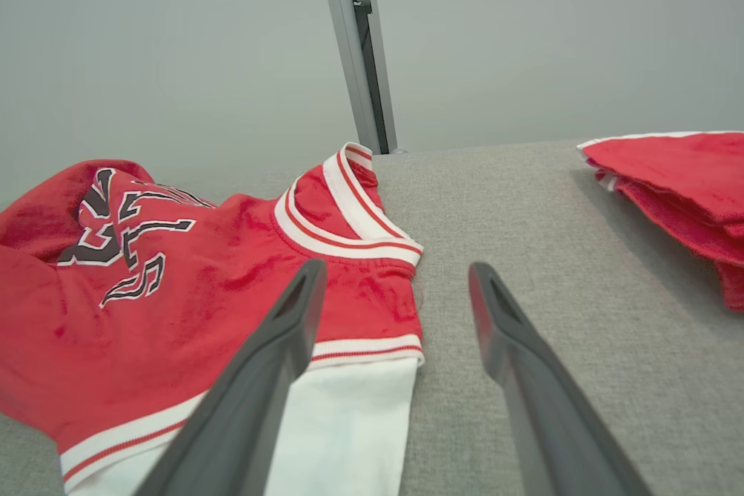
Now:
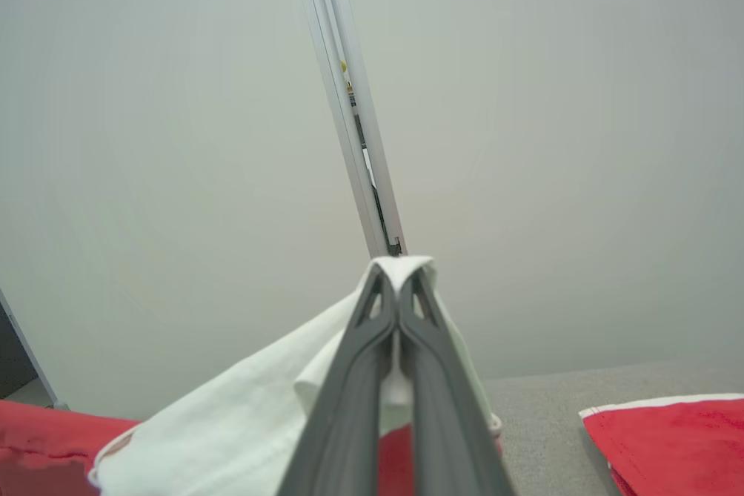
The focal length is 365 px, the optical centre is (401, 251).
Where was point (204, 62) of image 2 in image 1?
out of view
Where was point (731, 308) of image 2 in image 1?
[730, 109]
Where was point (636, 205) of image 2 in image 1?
out of view
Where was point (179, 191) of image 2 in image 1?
out of view
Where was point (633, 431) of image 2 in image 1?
[647, 150]
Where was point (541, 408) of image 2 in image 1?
[526, 158]
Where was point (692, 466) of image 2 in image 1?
[723, 171]
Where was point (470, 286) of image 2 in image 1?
[450, 60]
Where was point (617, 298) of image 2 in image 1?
[615, 87]
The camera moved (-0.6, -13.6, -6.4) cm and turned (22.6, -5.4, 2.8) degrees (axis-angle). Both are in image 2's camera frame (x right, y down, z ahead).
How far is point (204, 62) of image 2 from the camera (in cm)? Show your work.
Same point in image 1: out of view, so can't triangulate
Estimated depth ≈ 67.1 cm
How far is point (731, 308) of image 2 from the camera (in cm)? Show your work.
Same point in image 1: (730, 109)
Lens distortion: too large to triangulate
Estimated depth ≈ 65.3 cm
